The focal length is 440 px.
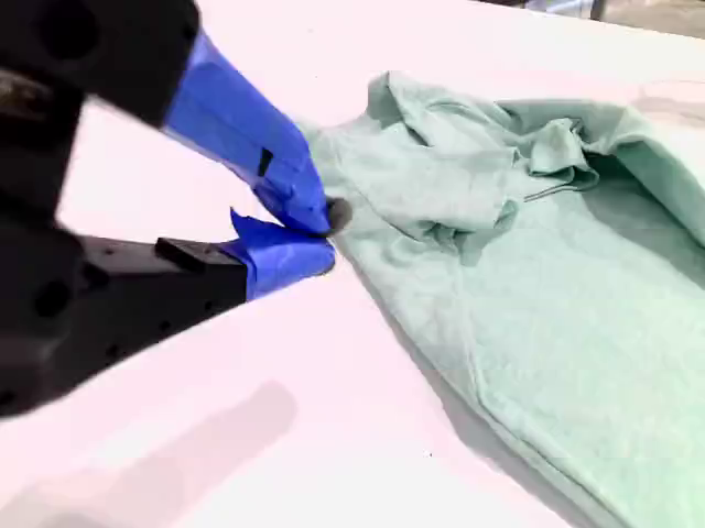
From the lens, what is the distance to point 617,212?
0.15 m

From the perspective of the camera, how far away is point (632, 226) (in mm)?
150

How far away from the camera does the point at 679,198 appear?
0.463 feet

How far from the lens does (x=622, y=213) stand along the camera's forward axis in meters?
0.15

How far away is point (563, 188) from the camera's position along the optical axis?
164mm

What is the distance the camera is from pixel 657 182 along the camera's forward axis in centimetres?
14.6

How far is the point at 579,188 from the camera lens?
0.16 m
